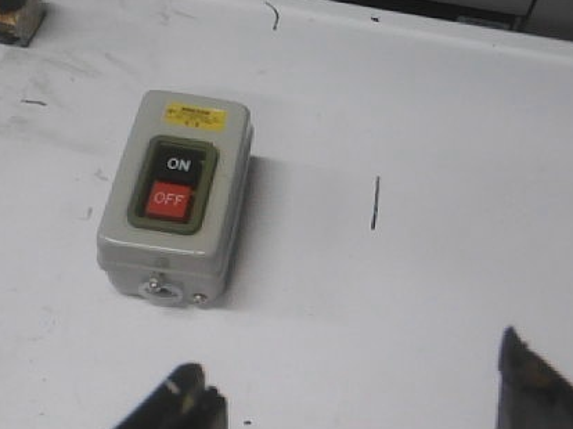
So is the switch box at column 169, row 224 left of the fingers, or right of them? left
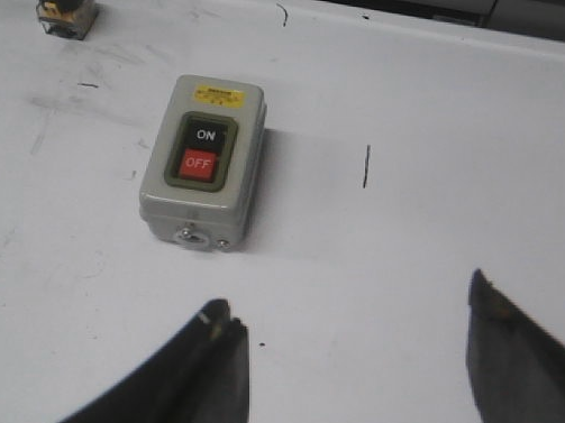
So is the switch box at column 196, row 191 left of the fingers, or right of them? left
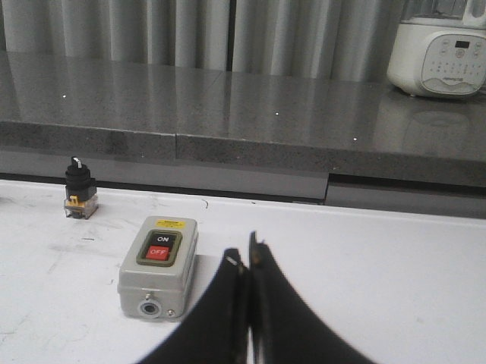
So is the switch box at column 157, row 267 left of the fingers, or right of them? left
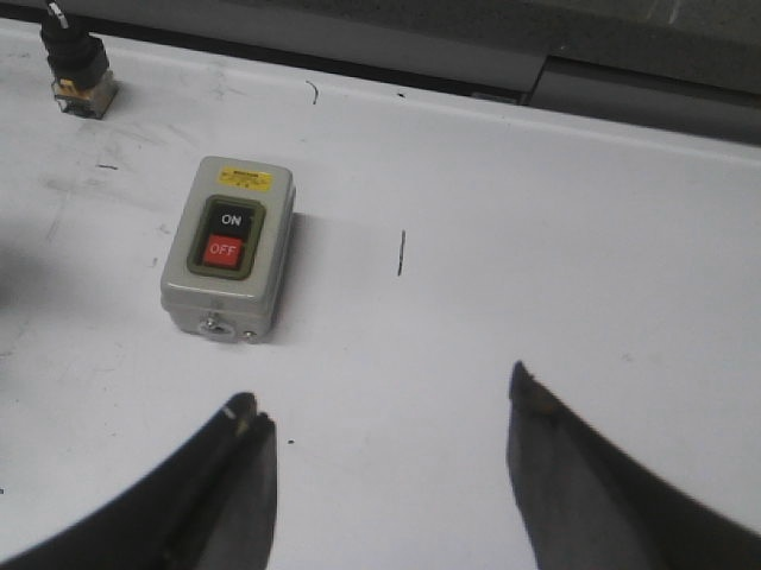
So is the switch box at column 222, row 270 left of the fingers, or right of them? left
